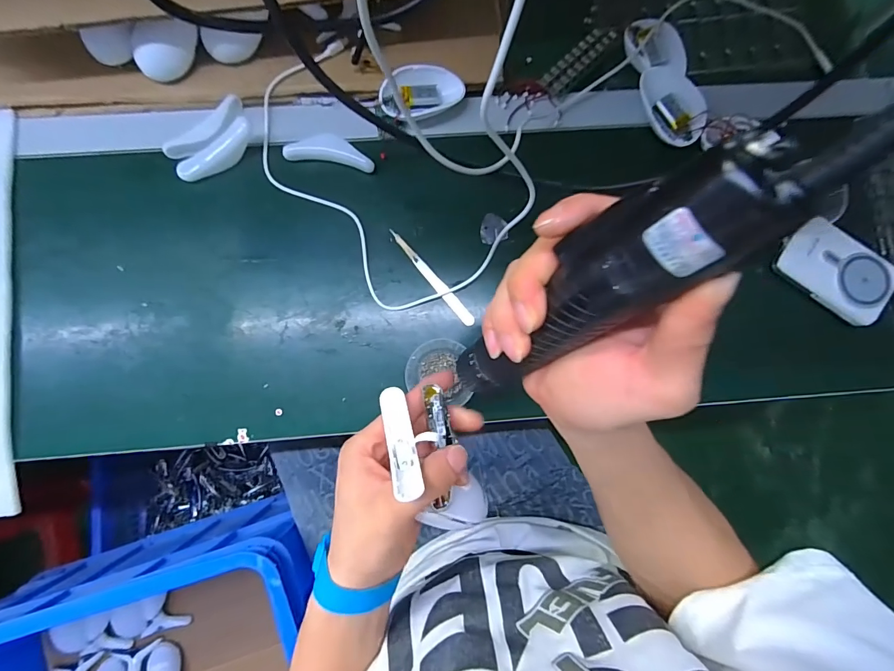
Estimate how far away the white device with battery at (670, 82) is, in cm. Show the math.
Edge pixels: (646, 19), (688, 146)
True span parallel to the image plane: about 13.8 cm
Span in pixels = sqrt((688 - 646)^2 + (146 - 19)^2) = 134 px
Focal length: about 420 px
Distance from the camera = focal length * true span / span in pixels = 420 * 13.8 / 134 = 43.3 cm
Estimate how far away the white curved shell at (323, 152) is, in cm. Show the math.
Edge pixels: (282, 147), (373, 162)
True span parallel to the image plane: about 9.4 cm
Span in pixels = sqrt((373 - 282)^2 + (162 - 147)^2) = 92 px
Distance from the camera = focal length * true span / span in pixels = 420 * 9.4 / 92 = 42.9 cm
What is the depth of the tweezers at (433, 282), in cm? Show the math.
Edge pixels: (391, 230), (473, 325)
True span parallel to the image plane: about 12.8 cm
Span in pixels = sqrt((473 - 391)^2 + (325 - 230)^2) = 125 px
Distance from the camera = focal length * true span / span in pixels = 420 * 12.8 / 125 = 43.0 cm
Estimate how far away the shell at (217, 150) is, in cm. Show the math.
Edge pixels: (180, 179), (250, 124)
True span parallel to the image plane: about 8.7 cm
Span in pixels = sqrt((250 - 180)^2 + (179 - 124)^2) = 89 px
Distance from the camera = focal length * true span / span in pixels = 420 * 8.7 / 89 = 41.1 cm
